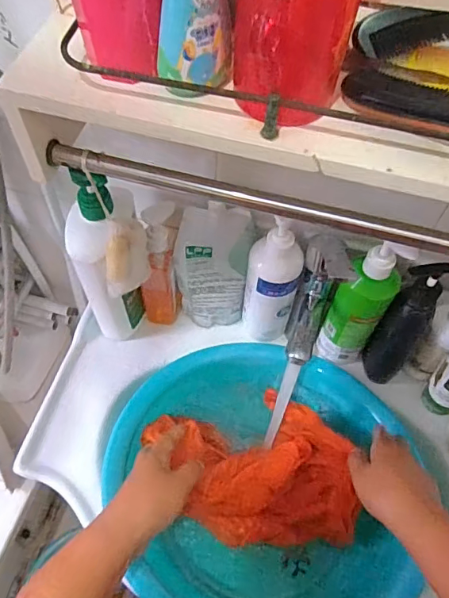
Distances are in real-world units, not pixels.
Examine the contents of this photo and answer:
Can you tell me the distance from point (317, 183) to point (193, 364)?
0.924ft

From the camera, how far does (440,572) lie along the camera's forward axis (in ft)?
1.25

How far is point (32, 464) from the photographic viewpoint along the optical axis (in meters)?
0.59

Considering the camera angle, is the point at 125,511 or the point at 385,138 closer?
the point at 385,138

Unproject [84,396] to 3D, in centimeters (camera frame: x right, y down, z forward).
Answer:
(-19.1, 13.3, 64.5)

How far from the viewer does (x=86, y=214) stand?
50.6 centimetres

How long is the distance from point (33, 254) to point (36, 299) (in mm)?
99

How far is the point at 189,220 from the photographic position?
21.91 inches

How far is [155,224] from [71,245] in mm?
101

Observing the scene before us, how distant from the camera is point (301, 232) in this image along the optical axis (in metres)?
0.57

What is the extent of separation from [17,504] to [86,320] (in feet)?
1.90

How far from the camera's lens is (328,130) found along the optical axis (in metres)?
0.36

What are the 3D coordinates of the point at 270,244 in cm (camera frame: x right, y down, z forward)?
(5.2, -6.1, 53.1)

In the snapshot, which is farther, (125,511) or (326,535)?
(326,535)

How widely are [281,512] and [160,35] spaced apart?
1.714 feet

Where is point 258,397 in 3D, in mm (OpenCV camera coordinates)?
(49, 142, 681)

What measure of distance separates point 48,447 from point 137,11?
0.51 metres

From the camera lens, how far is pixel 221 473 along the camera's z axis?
546 millimetres

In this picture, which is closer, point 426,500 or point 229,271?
point 426,500

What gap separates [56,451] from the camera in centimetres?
60.7

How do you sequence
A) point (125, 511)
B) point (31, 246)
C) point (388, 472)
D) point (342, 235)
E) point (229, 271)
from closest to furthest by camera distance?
point (125, 511)
point (388, 472)
point (342, 235)
point (229, 271)
point (31, 246)

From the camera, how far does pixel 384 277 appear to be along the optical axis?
524mm

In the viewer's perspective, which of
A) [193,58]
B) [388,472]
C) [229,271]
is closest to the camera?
[193,58]
